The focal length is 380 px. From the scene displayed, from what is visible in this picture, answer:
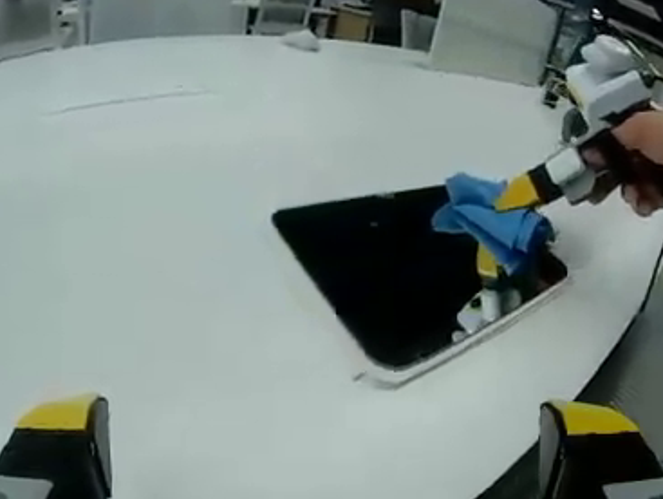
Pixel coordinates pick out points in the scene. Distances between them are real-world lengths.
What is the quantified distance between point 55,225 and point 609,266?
0.610 metres

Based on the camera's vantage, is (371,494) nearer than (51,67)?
Yes

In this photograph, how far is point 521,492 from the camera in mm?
163

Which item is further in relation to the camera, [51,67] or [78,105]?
[51,67]

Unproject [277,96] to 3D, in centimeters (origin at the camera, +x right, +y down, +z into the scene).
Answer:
(-9.5, -27.1, 63.8)

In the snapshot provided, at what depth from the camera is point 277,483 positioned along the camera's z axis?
159mm

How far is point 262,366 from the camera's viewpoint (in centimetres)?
21.5

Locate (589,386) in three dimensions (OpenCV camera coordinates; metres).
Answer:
(0.199, 0.103, 0.231)

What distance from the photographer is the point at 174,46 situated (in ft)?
2.785

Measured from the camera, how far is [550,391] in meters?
0.227

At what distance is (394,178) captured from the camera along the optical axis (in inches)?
18.09

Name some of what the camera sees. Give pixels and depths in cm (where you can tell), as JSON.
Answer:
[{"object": "white table", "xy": [74, 237], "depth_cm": 27.3}, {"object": "dark rectangular mirror", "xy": [405, 275]}, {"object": "cloth", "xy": [488, 219], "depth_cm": 32.5}]

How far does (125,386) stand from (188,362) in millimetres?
41

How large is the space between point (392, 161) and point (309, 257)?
0.255 m

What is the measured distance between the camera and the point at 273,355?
0.728 ft

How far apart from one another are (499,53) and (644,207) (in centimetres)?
123.7

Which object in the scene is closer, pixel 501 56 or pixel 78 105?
pixel 78 105

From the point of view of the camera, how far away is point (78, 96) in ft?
1.778
